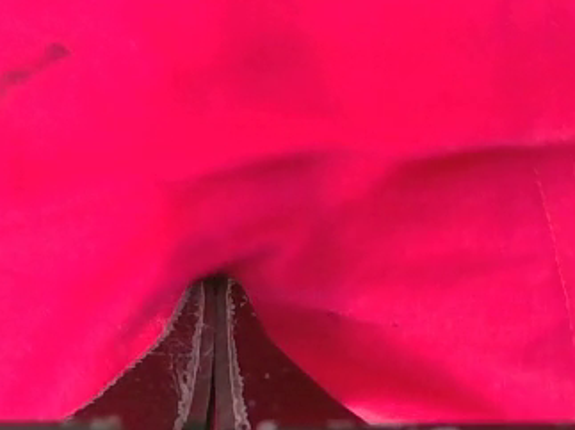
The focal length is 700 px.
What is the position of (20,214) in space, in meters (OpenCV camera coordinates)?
(-0.056, 0.000, 0.141)

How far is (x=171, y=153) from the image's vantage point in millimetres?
136

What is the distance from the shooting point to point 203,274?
147mm

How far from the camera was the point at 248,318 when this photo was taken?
0.394ft

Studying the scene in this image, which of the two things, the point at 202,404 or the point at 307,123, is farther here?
the point at 307,123

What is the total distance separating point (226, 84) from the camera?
0.438 feet

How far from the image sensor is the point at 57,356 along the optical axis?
0.152 m

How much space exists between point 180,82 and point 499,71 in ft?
0.201

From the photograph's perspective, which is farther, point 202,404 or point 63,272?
point 63,272

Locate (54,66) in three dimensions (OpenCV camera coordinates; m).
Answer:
(-0.046, -0.029, 0.133)

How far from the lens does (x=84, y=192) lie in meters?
0.140

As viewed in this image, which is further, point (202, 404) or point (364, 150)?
point (364, 150)

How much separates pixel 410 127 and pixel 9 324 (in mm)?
96

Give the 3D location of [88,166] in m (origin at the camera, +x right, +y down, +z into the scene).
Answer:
(-0.041, -0.010, 0.138)

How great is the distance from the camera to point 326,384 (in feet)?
0.508

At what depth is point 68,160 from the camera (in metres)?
0.138

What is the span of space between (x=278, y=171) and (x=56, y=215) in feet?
0.155

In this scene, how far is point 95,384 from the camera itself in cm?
15.4

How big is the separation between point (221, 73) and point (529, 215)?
0.070 metres

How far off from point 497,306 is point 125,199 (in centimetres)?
8.1
